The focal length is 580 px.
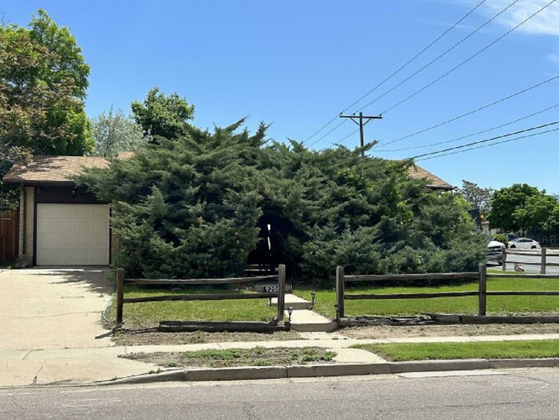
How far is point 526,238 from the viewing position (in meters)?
60.8

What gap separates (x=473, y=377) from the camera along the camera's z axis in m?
8.27

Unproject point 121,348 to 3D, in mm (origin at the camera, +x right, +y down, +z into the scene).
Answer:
(-2592, 2274, 9532)

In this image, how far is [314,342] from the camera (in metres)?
10.4

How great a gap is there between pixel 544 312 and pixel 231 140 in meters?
11.0

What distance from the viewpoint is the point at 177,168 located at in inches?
689

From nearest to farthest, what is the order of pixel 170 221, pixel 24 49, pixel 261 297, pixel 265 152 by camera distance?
pixel 261 297 < pixel 170 221 < pixel 265 152 < pixel 24 49

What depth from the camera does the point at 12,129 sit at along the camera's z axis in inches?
924

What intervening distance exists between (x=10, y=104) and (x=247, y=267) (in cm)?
1378

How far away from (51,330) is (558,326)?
10144 millimetres

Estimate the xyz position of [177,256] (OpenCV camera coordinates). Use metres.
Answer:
(-2.85, 1.29, 16.26)

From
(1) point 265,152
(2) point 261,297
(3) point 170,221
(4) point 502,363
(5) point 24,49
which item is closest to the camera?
(4) point 502,363

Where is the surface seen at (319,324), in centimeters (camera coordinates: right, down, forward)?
(80, 229, 1159)

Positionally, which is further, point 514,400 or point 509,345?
point 509,345

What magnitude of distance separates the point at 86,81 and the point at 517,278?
83.2ft

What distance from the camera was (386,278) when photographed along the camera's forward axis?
39.4 ft

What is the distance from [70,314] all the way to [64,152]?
2076cm

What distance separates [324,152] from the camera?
20.9 m

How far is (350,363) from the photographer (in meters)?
8.60

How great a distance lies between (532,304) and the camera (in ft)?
47.9

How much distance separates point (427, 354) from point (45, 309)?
8.34m

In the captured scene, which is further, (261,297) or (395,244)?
(395,244)

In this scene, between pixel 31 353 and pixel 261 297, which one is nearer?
pixel 31 353
